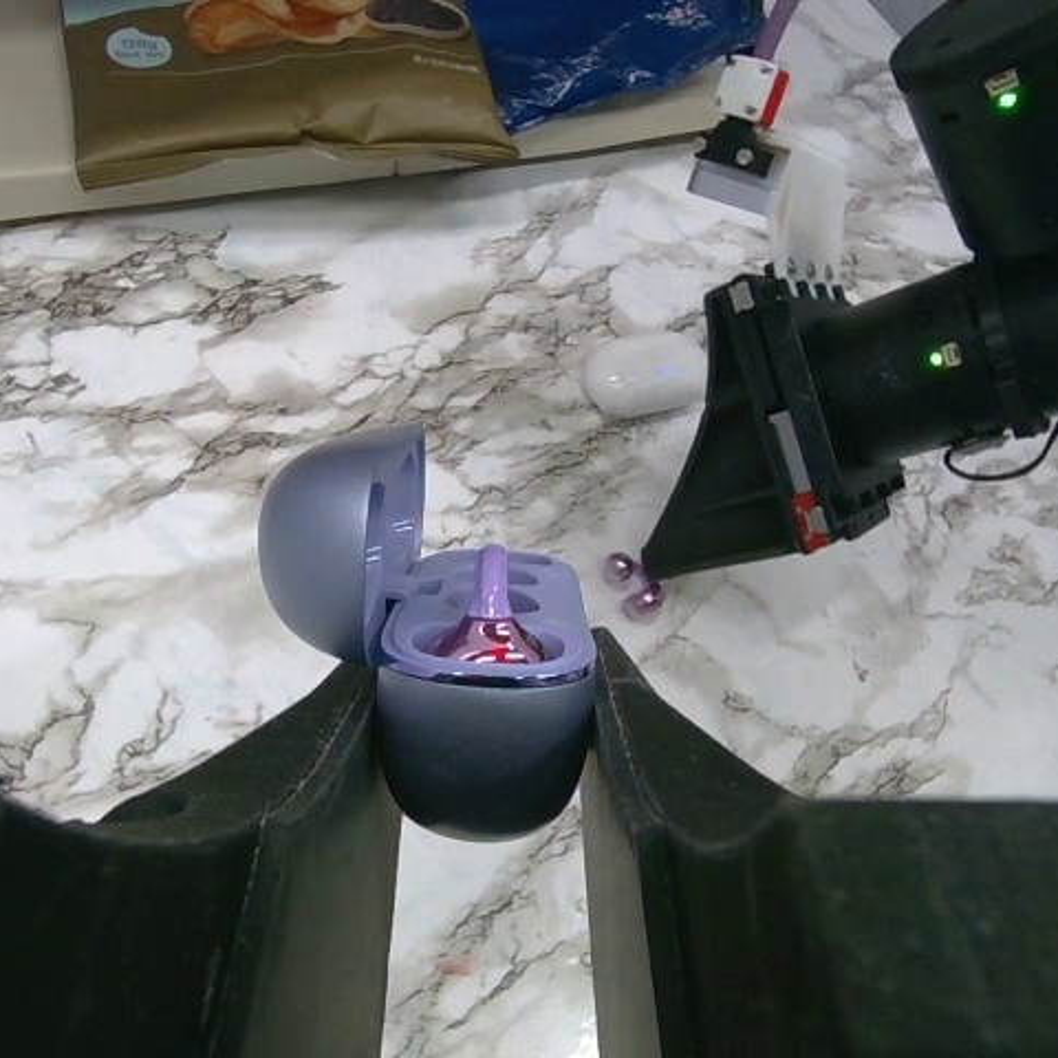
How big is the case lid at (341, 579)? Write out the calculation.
True size ~ 3.3 cm
Endpoints: (341, 437), (341, 660)
Size in the image = 660 - 437 = 223 px
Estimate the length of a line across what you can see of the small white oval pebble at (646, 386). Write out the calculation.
True size ~ 3.8 cm
Endpoints: (639, 337), (651, 413)
Size in the image = sqrt((651 - 639)**2 + (413 - 337)**2) = 77 px
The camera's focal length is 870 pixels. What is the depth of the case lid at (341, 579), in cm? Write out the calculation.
Depth = focal length * true size / size in the image = 870 * 3.3 / 223 = 12.9 cm
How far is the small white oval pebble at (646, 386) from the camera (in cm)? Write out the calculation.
Depth = focal length * true size / size in the image = 870 * 3.8 / 77 = 42.9 cm
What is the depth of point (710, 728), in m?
0.357
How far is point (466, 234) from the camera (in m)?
0.446
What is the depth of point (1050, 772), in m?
0.399
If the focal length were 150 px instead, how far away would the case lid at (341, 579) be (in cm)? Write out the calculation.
Depth = focal length * true size / size in the image = 150 * 3.3 / 223 = 2.2 cm
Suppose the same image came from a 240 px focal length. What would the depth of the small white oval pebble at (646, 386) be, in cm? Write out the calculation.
Depth = focal length * true size / size in the image = 240 * 3.8 / 77 = 11.8 cm
